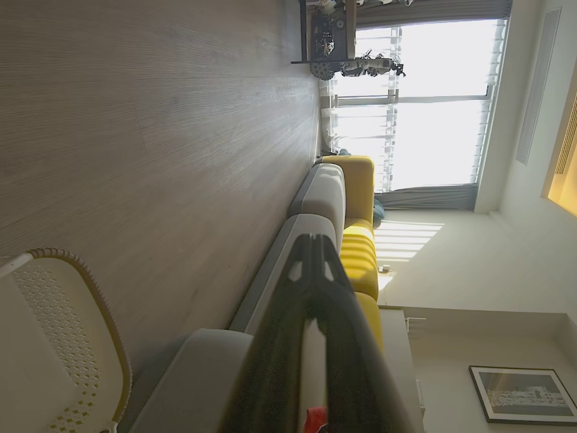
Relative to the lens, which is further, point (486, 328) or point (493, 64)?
point (493, 64)

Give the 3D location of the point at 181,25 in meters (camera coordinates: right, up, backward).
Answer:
(-0.292, 0.523, -0.804)

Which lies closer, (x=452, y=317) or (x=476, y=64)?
(x=452, y=317)

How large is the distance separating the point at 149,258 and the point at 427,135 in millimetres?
3724

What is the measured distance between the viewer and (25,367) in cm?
40.6

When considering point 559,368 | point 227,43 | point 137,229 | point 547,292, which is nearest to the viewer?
point 137,229

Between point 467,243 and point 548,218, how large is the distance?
2.704 ft

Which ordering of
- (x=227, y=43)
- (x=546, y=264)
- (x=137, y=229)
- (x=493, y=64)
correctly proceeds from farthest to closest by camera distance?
1. (x=493, y=64)
2. (x=546, y=264)
3. (x=227, y=43)
4. (x=137, y=229)

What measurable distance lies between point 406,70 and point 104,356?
382.7cm

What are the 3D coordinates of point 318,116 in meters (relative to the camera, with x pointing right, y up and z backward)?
(0.353, 1.170, -3.372)

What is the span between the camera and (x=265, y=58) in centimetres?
149.9

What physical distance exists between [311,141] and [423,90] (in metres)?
1.67

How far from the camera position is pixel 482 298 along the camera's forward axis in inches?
89.80

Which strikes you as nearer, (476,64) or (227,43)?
(227,43)

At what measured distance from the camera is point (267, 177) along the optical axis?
159.7 centimetres

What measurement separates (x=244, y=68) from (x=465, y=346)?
98.39 inches

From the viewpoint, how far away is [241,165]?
1.25 m

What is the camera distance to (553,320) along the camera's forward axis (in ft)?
6.97

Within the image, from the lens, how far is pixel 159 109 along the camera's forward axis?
741mm

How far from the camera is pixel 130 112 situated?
648 mm

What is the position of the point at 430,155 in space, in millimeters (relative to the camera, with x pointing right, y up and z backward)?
(1878, 811, -3666)

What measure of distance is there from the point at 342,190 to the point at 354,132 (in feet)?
5.25

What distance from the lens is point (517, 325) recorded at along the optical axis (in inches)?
85.78
